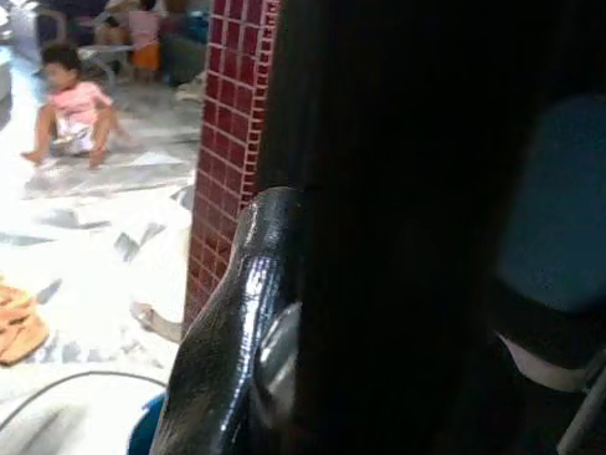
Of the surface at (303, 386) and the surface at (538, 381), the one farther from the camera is the surface at (538, 381).
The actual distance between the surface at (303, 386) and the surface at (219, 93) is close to 82 cm.
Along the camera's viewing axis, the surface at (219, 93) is 84 cm out.
